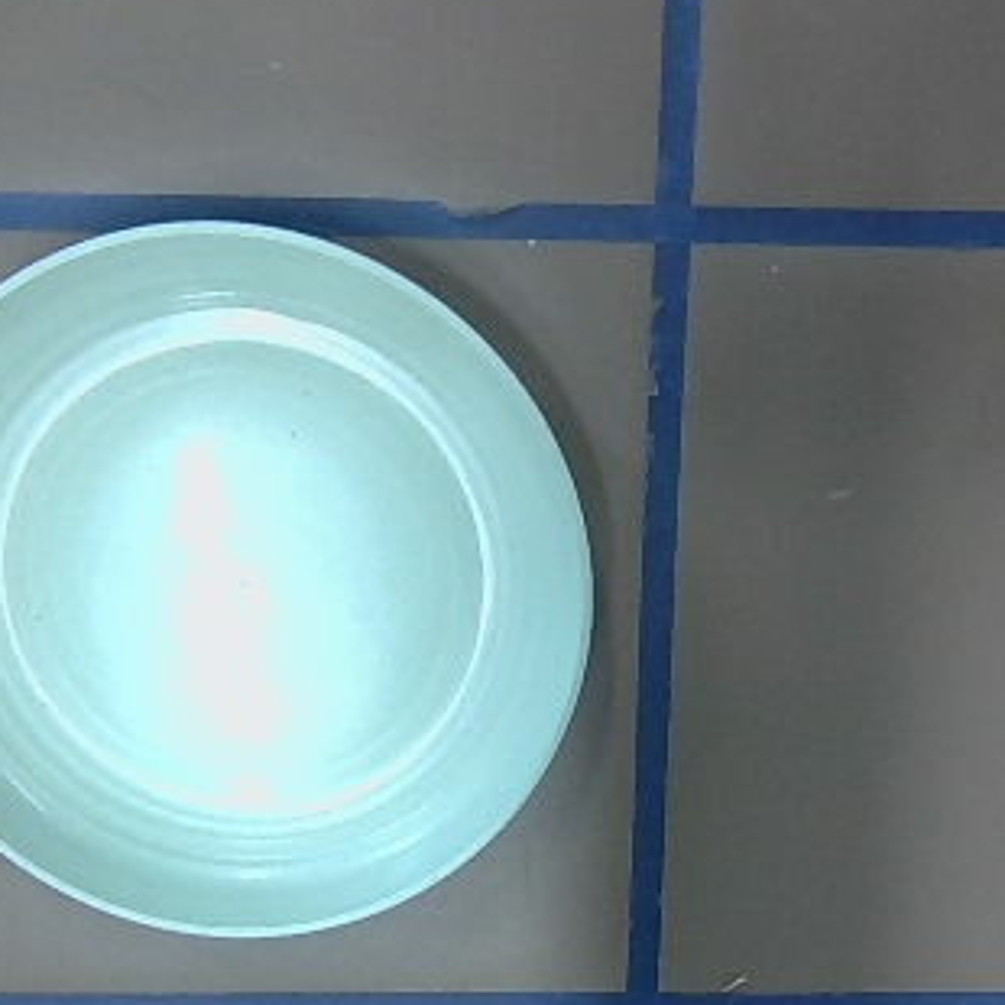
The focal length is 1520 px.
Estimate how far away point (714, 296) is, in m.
0.414
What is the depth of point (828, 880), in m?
0.465
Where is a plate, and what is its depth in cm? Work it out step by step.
Pixel: (231, 585)
Opposite edges: (223, 225), (223, 935)
Apparent size = 935 − 225 = 710 px
Physical size ≈ 19.6 cm
Distance = focal length × physical size / apparent size = 1520 × 19.6 / 710 = 42.0 cm
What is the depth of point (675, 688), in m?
0.446
